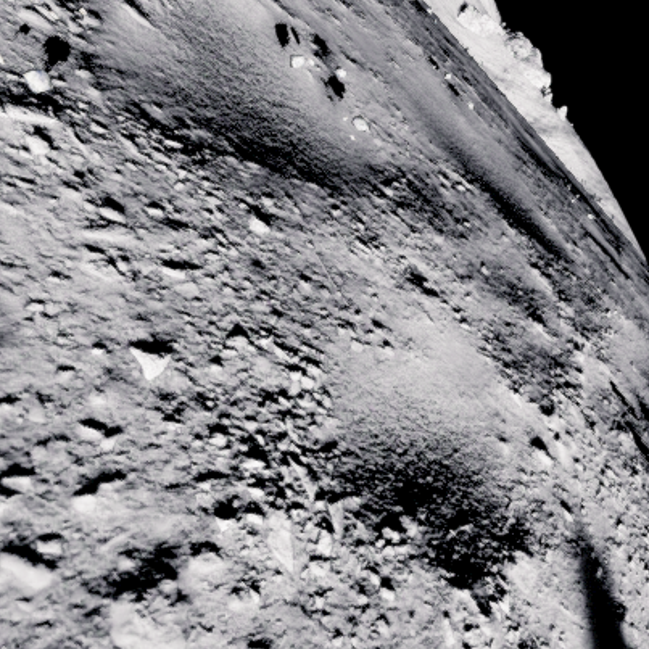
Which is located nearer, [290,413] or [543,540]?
[290,413]

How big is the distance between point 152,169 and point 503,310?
144 centimetres

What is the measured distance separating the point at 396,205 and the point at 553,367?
3.15 feet

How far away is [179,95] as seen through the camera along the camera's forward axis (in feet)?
4.66

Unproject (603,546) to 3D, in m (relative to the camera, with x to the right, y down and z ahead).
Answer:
(0.95, 0.75, 1.70)

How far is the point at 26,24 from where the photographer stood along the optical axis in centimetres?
121

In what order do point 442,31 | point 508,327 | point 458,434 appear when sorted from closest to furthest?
point 458,434
point 508,327
point 442,31

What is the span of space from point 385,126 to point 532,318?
106 cm

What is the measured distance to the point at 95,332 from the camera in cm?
97

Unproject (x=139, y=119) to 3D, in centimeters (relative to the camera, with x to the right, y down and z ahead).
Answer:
(-44, -50, 129)

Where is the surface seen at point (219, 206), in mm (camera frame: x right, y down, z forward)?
(-255, -300, 1317)

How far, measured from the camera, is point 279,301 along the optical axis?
4.23ft

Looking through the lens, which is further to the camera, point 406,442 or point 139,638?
point 406,442

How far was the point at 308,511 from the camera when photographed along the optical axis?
1.07 m

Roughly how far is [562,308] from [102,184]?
7.17ft

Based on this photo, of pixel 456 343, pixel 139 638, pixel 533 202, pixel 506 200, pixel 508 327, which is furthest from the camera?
pixel 533 202

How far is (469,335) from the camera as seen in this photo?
1.79 m

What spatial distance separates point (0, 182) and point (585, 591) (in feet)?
5.94

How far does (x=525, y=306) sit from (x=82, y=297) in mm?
1823

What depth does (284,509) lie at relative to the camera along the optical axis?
40.9 inches

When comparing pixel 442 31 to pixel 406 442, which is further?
pixel 442 31

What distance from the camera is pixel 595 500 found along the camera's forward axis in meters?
1.81

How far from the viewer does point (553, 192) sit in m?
4.15
